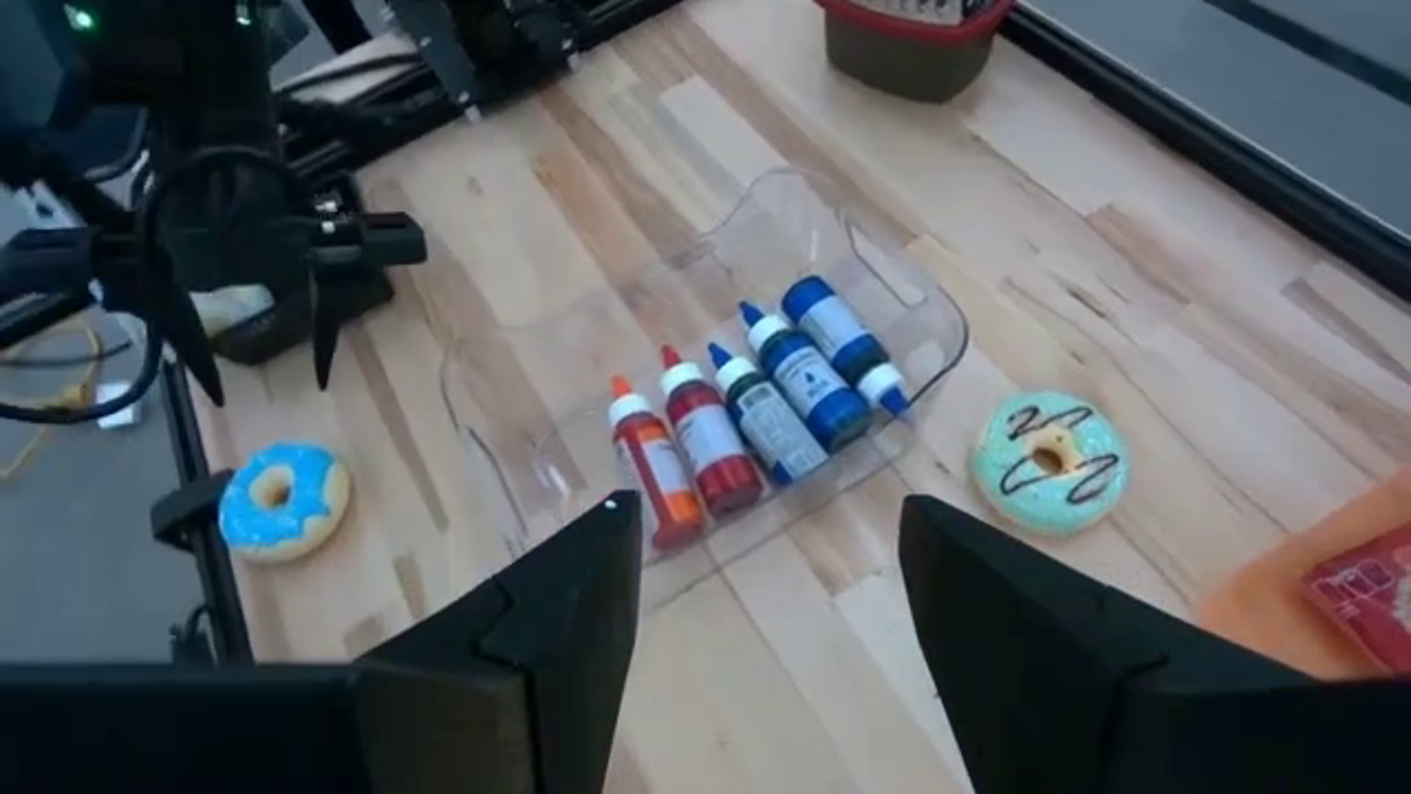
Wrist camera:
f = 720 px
What's the depth of the blue donut near (287, 495) in this frame?
a: 0.24 m b: 0.11 m c: 0.48 m d: 0.06 m
Answer: c
What's the depth to the blue-capped bottle near (816, 309)?
a: 0.26 m b: 0.46 m
Answer: b
how wide the blue donut near (287, 495) is?
a: 0.08 m b: 0.02 m c: 0.04 m
Answer: a
